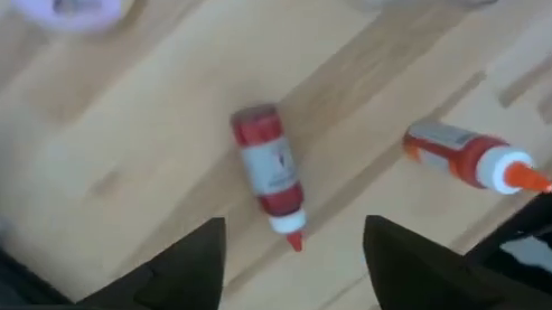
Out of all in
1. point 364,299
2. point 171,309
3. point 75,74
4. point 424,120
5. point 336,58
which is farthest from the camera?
point 364,299

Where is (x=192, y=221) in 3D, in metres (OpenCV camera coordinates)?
(-0.069, 0.054, 0.292)

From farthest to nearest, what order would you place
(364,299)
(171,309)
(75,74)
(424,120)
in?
1. (364,299)
2. (424,120)
3. (75,74)
4. (171,309)

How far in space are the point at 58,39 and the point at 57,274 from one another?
0.18 meters

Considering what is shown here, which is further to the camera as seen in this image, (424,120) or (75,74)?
(424,120)

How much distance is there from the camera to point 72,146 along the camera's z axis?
10.12 inches

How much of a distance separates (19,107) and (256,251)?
20.9 cm

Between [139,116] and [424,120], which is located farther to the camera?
[424,120]

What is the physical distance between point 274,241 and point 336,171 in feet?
0.26

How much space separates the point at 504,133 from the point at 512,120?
0.044 feet

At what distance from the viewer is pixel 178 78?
0.26m

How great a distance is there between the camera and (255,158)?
261 mm

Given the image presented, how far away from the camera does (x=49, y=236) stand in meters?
0.27

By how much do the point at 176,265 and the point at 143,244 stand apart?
23.9 centimetres

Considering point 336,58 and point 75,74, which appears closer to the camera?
point 75,74

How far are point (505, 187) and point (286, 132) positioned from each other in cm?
15.4

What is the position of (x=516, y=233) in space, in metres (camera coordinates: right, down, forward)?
(0.241, 0.079, 0.365)

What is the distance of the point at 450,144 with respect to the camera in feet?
0.84

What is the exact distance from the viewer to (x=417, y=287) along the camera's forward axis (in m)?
0.08

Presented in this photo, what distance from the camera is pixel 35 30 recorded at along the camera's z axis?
235 mm

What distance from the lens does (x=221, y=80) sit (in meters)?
0.27

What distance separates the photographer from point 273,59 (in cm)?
27.4

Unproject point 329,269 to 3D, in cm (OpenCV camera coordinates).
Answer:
(5.0, 10.6, 33.4)
